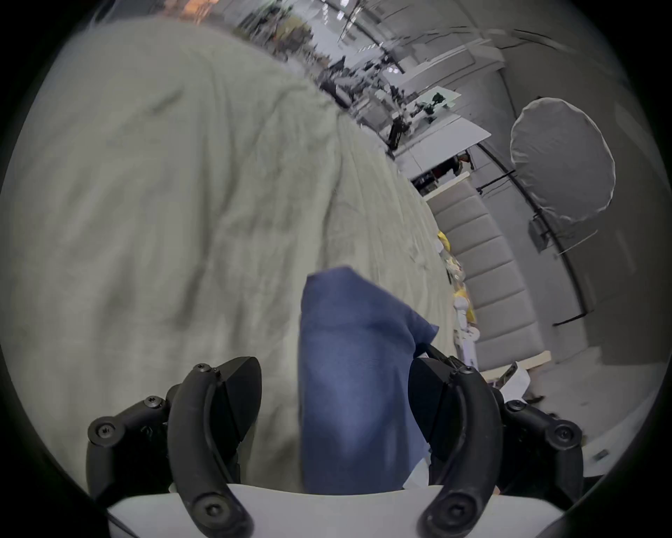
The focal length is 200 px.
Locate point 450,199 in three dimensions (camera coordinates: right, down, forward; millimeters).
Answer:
(736, -450, 1096)

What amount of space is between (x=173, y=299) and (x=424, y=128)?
14.006 ft

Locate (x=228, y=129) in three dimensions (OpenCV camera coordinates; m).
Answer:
(-0.112, -0.146, 0.154)

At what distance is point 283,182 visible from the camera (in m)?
0.188

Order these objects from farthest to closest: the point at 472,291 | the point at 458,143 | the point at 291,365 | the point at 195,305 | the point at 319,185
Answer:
the point at 458,143, the point at 472,291, the point at 319,185, the point at 291,365, the point at 195,305

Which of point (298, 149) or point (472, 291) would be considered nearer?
point (298, 149)

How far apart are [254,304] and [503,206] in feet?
27.355

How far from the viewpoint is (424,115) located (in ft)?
6.415

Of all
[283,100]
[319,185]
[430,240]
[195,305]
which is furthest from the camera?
[430,240]

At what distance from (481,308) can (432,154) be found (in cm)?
267.6

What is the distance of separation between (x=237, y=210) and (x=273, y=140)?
5.36 inches

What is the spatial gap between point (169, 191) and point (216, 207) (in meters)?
0.037

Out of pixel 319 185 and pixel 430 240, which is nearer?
pixel 319 185

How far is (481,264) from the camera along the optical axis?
861 millimetres

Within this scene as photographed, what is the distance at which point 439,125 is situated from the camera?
265.4cm

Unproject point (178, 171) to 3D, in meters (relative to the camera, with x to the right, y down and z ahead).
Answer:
(-0.114, -0.071, 0.102)

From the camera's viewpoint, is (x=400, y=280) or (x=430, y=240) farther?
(x=430, y=240)

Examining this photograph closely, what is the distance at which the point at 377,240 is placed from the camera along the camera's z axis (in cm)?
30.9

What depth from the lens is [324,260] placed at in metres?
0.188

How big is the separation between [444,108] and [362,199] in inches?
178.07

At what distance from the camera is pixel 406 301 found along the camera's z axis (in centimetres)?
30.6

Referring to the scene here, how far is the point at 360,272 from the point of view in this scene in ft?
0.754

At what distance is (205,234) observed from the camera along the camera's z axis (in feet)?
0.355
